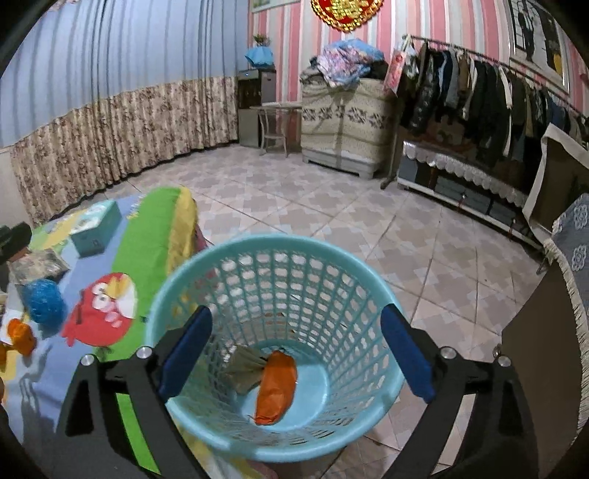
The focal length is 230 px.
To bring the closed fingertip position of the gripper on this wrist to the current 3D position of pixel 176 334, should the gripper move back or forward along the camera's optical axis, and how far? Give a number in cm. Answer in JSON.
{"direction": "back", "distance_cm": 5.0}

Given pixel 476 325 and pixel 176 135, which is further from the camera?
pixel 176 135

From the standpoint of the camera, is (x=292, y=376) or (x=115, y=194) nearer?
(x=292, y=376)

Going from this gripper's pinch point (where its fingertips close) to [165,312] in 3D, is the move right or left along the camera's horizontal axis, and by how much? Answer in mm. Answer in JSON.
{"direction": "left", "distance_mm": 133}

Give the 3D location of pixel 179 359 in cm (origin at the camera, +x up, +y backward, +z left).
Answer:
(-4.5, -7.0, 4.4)

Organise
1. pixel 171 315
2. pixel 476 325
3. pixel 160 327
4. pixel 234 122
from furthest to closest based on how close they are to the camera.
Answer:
pixel 234 122, pixel 476 325, pixel 171 315, pixel 160 327

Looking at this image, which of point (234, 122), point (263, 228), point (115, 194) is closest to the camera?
point (263, 228)

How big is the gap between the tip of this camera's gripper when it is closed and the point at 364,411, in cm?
11.3

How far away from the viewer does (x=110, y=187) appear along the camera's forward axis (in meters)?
1.781

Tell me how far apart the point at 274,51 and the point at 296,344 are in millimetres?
3060

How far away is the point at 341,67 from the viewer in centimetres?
136.6

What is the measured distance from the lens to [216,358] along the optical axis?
0.305 meters

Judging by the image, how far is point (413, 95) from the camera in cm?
142.4

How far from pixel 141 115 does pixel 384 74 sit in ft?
7.887

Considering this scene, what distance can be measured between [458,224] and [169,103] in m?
3.014

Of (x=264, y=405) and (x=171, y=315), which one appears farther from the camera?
(x=264, y=405)

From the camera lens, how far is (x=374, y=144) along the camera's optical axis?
1657 mm

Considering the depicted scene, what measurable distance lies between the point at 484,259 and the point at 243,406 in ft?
4.819

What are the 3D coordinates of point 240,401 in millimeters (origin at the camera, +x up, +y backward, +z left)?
(-273, -310, 94)

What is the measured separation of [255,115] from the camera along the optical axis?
2.392 metres

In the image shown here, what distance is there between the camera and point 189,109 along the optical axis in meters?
2.129

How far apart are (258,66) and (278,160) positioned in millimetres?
1308

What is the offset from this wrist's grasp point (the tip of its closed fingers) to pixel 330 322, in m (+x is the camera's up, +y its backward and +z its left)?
(-0.084, -0.193, -0.052)

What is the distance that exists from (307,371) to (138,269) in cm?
32.4

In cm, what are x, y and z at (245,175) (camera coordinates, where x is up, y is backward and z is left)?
(56.9, -185.4, 42.5)

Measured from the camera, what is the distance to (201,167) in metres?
2.062

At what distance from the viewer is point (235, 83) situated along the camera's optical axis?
7.693ft
